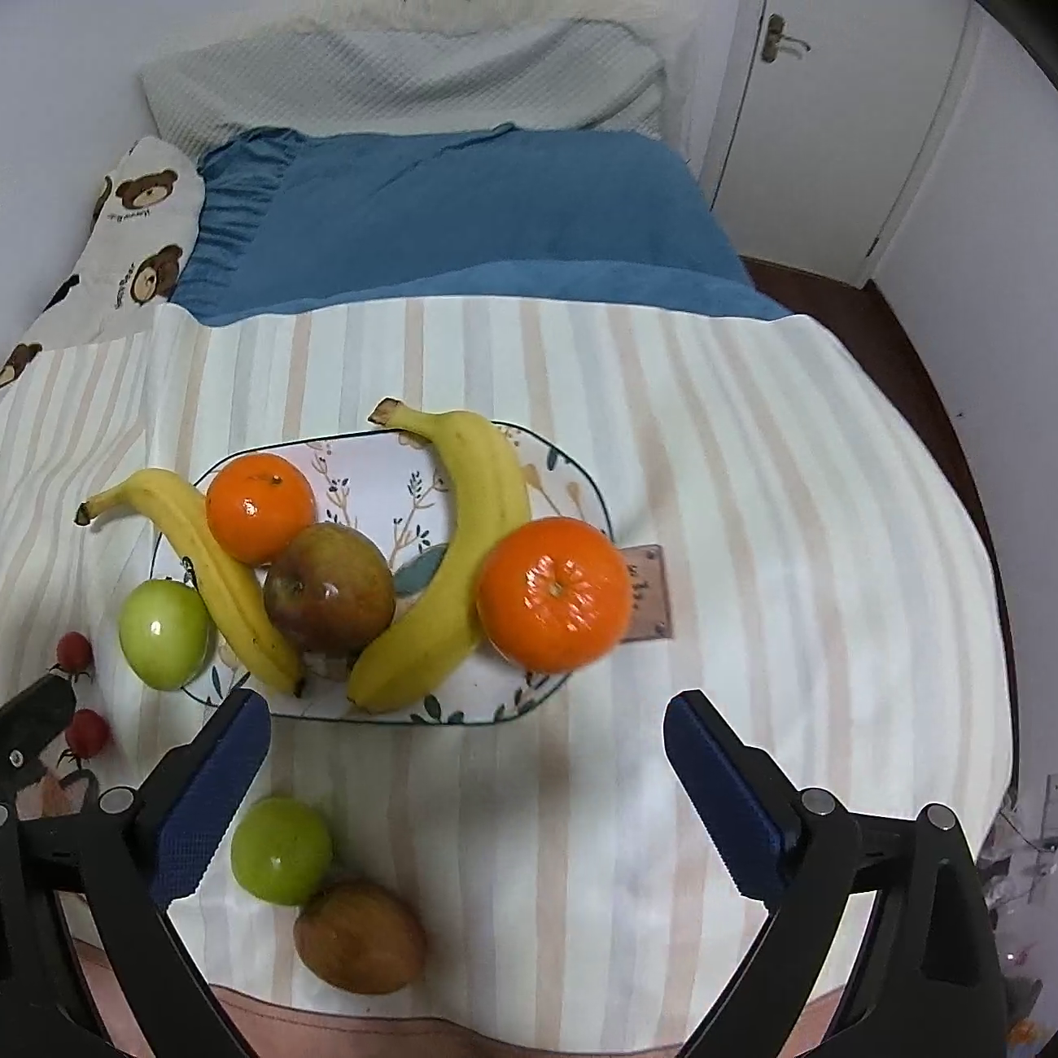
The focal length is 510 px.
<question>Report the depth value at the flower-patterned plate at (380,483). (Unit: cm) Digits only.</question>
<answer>28.4</answer>
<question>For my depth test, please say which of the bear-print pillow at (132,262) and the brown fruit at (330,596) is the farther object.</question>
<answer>bear-print pillow</answer>
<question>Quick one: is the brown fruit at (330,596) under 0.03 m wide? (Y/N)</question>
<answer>N.</answer>
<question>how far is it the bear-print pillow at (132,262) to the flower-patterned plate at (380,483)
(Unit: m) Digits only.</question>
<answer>1.022</answer>
